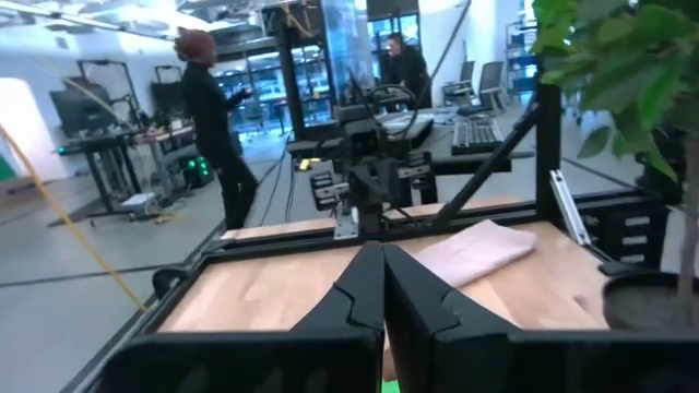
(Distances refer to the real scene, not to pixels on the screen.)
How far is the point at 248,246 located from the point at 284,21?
83.3 cm

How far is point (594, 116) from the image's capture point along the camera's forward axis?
0.250 metres

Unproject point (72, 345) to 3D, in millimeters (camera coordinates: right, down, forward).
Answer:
(-1574, 820, 1967)

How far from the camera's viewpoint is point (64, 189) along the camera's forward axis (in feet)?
15.109

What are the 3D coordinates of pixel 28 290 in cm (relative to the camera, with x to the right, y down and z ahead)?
(-247.8, 69.8, 268.2)

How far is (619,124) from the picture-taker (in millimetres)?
249

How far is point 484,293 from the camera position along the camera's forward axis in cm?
53.5

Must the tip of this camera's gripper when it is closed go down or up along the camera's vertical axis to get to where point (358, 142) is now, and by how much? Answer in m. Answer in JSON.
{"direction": "up", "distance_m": 0.104}

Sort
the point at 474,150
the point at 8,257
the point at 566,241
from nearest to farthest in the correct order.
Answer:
the point at 566,241 < the point at 474,150 < the point at 8,257

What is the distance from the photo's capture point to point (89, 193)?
14.838 feet

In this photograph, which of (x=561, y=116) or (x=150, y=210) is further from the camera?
(x=150, y=210)

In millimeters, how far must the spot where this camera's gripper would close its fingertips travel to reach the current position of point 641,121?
239

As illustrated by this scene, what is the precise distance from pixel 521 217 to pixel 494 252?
16.2 centimetres

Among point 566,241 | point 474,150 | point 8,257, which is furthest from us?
point 8,257

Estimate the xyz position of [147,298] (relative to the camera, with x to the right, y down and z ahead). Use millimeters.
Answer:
(-1388, 671, 2384)

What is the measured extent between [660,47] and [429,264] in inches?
17.45

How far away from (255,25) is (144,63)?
1.590 metres

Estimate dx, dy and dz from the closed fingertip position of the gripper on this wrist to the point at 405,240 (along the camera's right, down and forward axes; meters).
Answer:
(0.100, 0.065, 0.620)

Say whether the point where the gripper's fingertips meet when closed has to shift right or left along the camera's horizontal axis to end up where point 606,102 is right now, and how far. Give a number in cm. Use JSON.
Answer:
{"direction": "right", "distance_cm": 16.2}

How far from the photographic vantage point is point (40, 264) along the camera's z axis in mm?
3141

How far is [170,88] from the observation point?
15.465ft

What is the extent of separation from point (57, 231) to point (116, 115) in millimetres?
1510

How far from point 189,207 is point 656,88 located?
4.444 m

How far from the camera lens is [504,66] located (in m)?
4.678

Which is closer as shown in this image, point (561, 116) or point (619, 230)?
point (561, 116)

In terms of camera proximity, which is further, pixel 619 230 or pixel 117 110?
pixel 117 110

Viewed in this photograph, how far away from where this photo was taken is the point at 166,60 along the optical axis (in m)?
4.920
